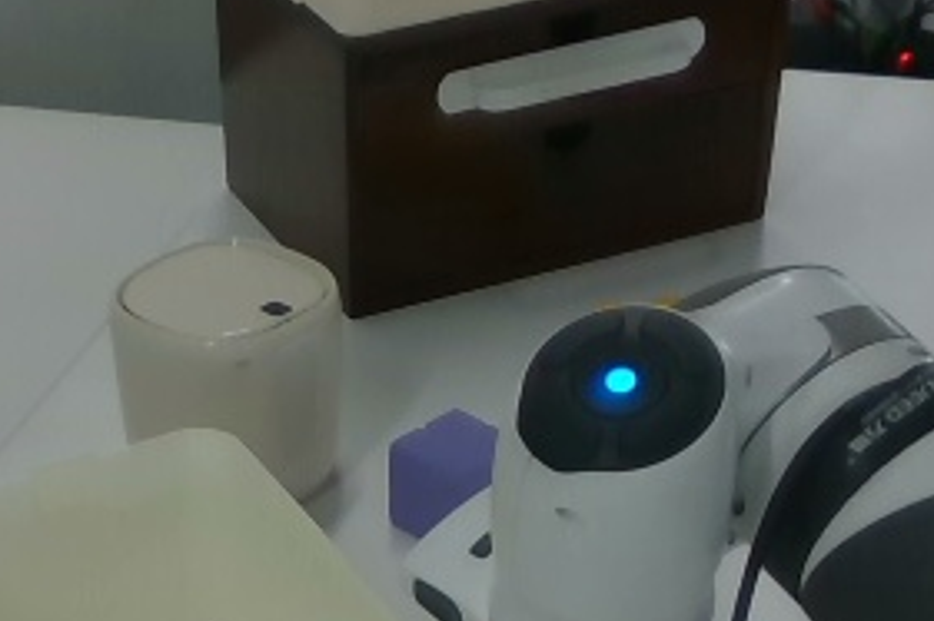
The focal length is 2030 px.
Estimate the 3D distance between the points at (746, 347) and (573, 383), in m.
0.064
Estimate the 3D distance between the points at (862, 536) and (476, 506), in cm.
19.0
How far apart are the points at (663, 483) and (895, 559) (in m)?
0.085
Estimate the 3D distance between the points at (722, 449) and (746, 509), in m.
0.064
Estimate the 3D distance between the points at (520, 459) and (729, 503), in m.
0.078
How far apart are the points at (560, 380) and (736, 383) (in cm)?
5.9
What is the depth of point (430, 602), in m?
0.844
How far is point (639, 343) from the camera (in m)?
0.693
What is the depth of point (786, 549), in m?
0.727
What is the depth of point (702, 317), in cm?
71.0
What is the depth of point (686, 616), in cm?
75.2
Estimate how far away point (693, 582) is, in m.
0.724
